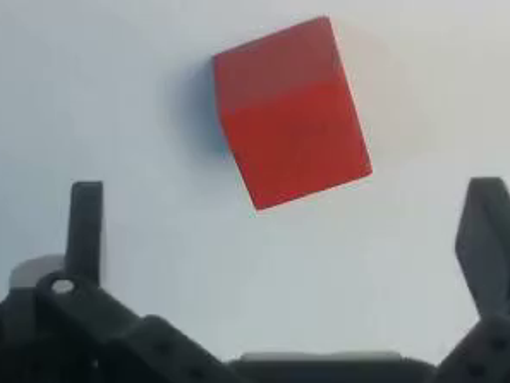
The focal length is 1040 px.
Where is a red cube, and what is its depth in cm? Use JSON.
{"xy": [291, 112], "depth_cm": 39.0}
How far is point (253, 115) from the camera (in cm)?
39.3
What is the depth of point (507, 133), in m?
0.464
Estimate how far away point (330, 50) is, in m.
0.395
